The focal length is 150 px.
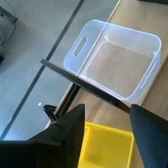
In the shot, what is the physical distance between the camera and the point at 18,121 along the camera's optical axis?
1.996 m

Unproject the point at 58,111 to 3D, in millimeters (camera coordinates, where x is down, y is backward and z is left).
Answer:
(91, -503, 83)

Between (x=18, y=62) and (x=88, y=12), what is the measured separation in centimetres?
129.0

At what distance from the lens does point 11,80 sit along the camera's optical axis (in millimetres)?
2357

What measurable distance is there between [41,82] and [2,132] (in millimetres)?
871

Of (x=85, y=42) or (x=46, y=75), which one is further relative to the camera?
(x=46, y=75)

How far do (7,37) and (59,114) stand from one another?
281.1cm

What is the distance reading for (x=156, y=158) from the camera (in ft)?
0.224

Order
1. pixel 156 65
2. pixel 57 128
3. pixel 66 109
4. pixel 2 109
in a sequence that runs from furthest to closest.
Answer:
pixel 2 109
pixel 66 109
pixel 156 65
pixel 57 128

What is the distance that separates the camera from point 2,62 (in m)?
2.676

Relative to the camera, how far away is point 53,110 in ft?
1.710

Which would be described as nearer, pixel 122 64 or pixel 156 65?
pixel 156 65

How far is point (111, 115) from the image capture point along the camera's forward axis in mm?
412

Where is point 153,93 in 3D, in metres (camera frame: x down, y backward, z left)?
(0.023, -0.367, -0.175)

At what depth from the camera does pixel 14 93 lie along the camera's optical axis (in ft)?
7.289

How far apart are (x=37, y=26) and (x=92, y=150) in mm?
2412

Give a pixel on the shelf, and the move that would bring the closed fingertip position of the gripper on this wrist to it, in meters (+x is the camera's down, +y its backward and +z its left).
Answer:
[165, 51], offset (-0.097, -0.232, -0.174)

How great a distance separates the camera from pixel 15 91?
7.318ft
